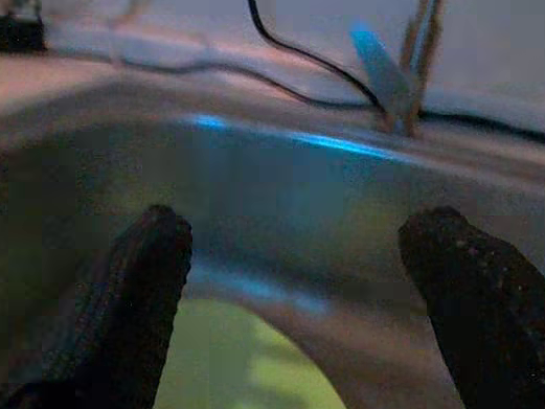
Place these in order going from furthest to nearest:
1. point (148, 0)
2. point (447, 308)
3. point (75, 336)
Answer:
point (148, 0), point (447, 308), point (75, 336)

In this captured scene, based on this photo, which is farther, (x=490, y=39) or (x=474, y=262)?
(x=490, y=39)

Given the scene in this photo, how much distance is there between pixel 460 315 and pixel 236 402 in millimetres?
261

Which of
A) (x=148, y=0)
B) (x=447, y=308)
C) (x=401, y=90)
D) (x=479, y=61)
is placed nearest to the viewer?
(x=447, y=308)

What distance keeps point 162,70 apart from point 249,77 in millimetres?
97

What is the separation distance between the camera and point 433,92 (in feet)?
1.24

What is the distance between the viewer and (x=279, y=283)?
1.255ft

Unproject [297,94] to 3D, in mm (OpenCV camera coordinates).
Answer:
(23, -106, 398)

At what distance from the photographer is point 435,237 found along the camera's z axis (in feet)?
0.28

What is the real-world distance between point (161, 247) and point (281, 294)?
0.30 metres

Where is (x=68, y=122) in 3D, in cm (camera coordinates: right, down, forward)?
(-15.3, -6.2, 31.3)

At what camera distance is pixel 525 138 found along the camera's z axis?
1.181 ft

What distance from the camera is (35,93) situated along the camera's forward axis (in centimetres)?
35.0

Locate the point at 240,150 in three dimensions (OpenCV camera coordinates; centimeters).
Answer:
(-2.7, -4.6, 35.1)

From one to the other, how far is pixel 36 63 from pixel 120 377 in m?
0.45

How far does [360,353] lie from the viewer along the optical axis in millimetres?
344

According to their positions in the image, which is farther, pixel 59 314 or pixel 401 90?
pixel 401 90

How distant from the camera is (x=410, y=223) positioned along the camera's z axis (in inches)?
3.95

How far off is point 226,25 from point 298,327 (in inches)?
11.49

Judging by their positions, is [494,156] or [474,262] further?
[494,156]

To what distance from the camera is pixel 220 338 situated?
349 millimetres

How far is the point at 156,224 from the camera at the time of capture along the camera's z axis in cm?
8.9

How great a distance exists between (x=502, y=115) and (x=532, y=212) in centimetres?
11.1
